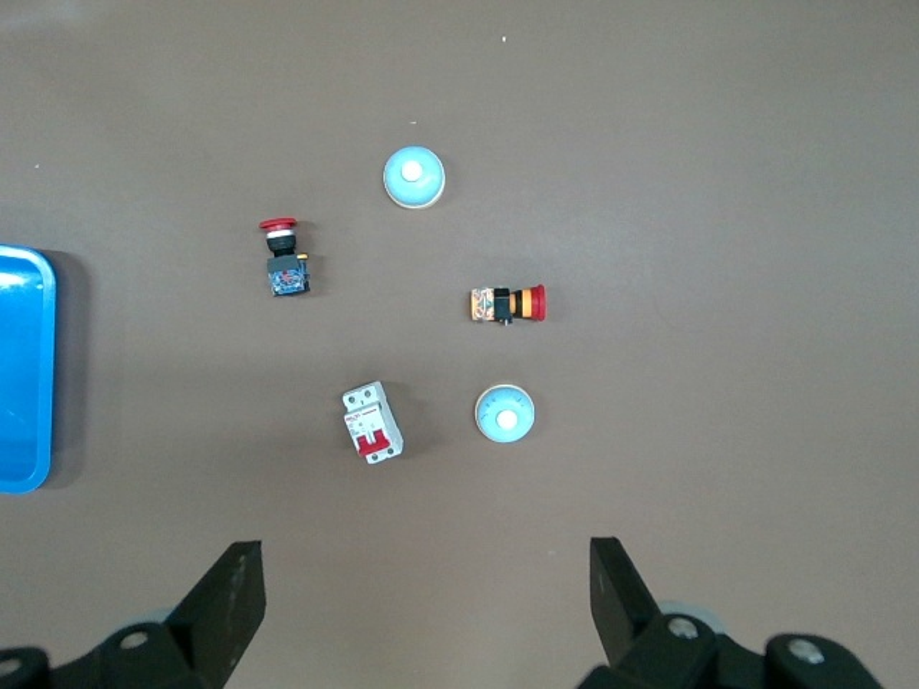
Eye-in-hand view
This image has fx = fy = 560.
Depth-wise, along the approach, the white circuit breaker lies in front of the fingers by 0.378 metres.
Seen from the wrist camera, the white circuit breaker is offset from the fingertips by 0.071 metres left.
